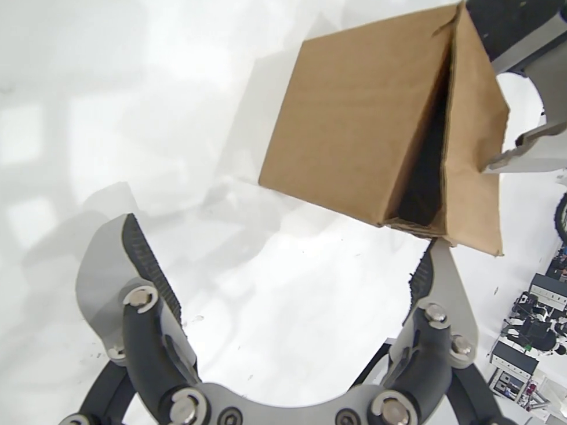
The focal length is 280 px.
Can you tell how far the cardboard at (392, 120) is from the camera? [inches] 4.0 in.
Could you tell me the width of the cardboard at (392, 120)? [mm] 108 mm.
